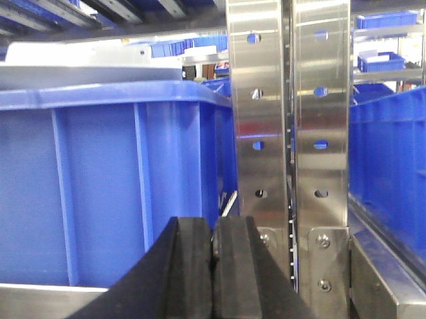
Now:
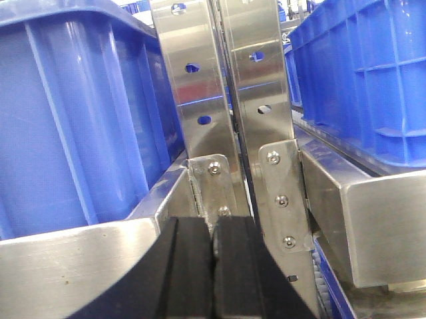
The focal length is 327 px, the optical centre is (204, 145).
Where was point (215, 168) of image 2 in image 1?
[264, 240]
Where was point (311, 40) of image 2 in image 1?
[369, 122]
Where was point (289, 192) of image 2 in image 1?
[334, 278]
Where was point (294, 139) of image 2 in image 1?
[347, 227]
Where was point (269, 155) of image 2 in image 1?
[319, 237]
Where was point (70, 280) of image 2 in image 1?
out of view
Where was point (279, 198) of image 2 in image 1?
[322, 282]
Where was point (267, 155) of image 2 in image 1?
[318, 237]
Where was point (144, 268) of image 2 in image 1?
on the gripper
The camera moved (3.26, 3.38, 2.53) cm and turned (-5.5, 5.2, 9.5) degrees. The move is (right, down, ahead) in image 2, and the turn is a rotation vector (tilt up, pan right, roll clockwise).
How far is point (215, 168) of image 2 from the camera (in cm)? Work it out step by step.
Same point in image 1: (264, 240)
Lens distortion: small
Corrected for the turn = (264, 240) rotated by (5.5, -5.2, -9.5) degrees = (245, 198)
Shift in x = 245 - 215 = 30 px
Pixels from centre = 245 - 204 = 41 px
Depth = (focal length * move right - pixels from centre * move ahead) / shift = (327 * 3.26 - 41 * 2.53) / 30 = (1066.02 - 103.73) / 30 = 962.29 / 30 = 32.1 cm
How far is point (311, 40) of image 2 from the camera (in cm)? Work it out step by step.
Same point in image 1: (369, 122)
Lens distortion: small
Corrected for the turn = (369, 122) rotated by (5.5, -5.2, -9.5) degrees = (327, 68)
Shift in y = 68 - 40 = 28 px
Pixels from centre = 68 - 145 = -77 px
Depth = (focal length * move down - pixels from centre * move ahead) / shift = (327 * 3.38 - (-77) * 2.53) / 28 = (1105.26 - (-194.81)) / 28 = 1300.07 / 28 = 46.4 cm
